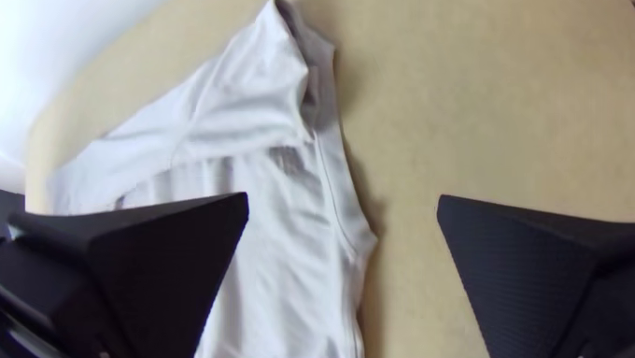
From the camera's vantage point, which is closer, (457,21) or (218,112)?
(457,21)

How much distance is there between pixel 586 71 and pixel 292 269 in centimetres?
31.0

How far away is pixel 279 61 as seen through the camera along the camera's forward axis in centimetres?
27.2

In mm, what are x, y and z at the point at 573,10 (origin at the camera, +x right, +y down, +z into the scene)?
(237, -144, 194)

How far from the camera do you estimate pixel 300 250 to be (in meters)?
0.27

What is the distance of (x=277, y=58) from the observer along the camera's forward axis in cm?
27.3

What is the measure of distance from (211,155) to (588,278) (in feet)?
1.05

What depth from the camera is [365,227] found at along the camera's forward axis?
24.6cm

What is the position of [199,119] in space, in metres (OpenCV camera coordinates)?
(-0.129, -0.061, 0.328)

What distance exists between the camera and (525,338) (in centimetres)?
5.9

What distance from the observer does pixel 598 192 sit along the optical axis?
0.593 ft

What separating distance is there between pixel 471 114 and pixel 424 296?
0.490 feet

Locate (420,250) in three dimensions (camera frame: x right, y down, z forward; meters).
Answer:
(0.078, 0.058, 0.236)

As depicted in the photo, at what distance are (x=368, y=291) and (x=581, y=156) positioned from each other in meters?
0.20

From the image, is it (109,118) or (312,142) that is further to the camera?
(109,118)

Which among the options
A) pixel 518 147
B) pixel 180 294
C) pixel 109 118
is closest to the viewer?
pixel 180 294

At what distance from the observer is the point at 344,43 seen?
0.28 meters

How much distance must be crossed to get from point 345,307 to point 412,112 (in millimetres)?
164

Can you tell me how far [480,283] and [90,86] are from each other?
66.2 centimetres

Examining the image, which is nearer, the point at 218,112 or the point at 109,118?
the point at 218,112

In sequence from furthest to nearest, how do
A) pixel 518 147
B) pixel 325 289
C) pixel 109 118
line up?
pixel 109 118, pixel 325 289, pixel 518 147

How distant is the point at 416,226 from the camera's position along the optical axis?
24.0 cm

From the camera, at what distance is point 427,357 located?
222mm
